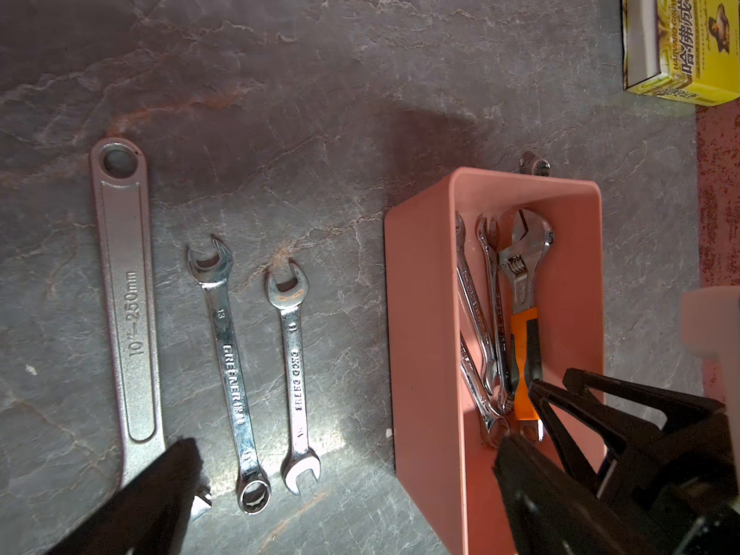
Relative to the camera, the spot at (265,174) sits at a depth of 0.208 m.
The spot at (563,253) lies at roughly 0.278 m from the camera.
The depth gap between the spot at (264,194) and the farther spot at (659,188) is 0.293 m.
